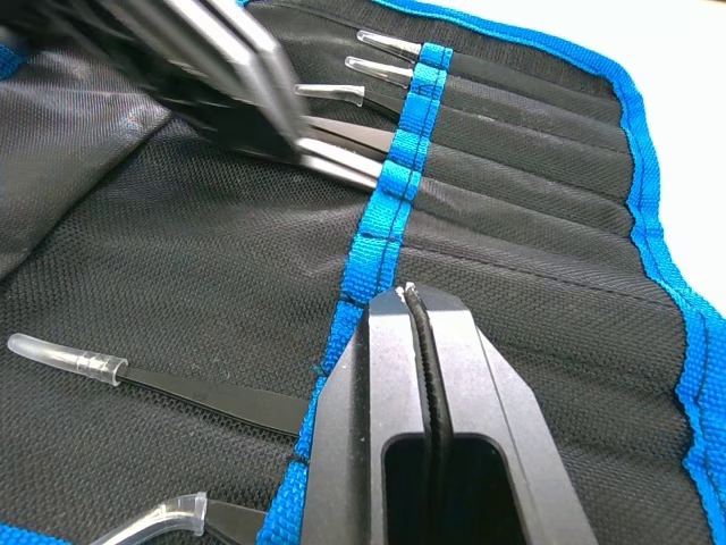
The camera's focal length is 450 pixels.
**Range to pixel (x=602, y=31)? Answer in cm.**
24.2 cm

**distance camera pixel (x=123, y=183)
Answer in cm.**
12.9 cm

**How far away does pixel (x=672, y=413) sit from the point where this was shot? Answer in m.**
0.104 m

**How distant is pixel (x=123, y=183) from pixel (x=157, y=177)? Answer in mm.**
9 mm

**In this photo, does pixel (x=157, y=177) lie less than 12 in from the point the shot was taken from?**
Yes

